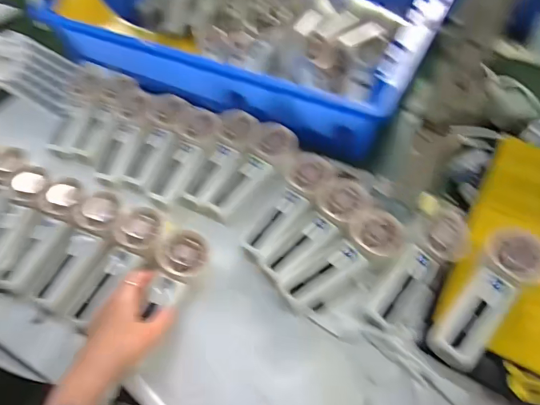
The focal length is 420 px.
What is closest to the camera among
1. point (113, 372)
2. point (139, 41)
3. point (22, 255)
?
point (113, 372)

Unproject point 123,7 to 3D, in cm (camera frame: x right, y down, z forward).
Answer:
(-34.1, -45.0, 95.3)

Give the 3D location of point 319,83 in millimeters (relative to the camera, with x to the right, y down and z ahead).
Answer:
(75, -189, 680)

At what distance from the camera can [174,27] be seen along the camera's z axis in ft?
2.871

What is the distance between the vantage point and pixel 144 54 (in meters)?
0.724

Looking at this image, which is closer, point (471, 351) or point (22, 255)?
point (471, 351)

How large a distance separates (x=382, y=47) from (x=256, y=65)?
7.97 inches

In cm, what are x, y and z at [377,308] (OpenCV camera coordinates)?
(11.5, 11.5, 46.1)

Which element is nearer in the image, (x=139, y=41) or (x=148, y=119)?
(x=148, y=119)

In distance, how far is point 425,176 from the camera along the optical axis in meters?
0.564

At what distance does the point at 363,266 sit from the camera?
0.484m

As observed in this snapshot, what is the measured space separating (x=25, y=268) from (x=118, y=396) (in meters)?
0.195

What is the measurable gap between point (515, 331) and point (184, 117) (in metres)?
0.500

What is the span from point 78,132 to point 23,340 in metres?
0.324

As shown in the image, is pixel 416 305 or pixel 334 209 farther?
pixel 334 209

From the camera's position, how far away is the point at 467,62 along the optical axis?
0.420 metres

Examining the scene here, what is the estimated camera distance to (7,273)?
476mm

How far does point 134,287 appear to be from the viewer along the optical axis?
42.4 centimetres

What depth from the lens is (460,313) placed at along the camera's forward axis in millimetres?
427

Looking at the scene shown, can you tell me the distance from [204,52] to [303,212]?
42.9cm

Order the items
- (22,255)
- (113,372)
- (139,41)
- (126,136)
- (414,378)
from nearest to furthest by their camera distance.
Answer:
(113,372), (414,378), (22,255), (126,136), (139,41)

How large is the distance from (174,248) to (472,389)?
0.336 m

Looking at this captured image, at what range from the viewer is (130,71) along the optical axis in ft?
2.441
